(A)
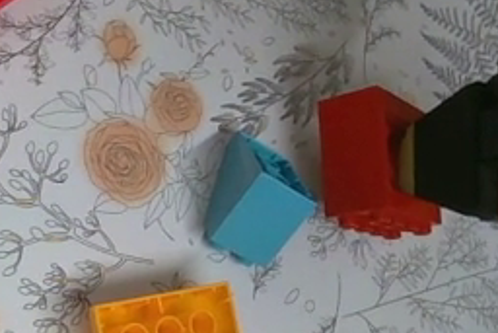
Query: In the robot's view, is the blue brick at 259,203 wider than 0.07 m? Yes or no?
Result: no
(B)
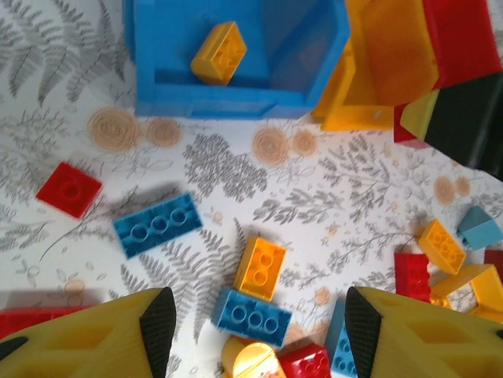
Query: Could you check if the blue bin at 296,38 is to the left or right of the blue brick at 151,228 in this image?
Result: right
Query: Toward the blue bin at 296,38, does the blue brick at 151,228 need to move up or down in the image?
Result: up
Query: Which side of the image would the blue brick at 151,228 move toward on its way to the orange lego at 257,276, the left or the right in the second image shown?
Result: right
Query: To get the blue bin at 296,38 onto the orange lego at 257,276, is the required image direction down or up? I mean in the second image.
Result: down
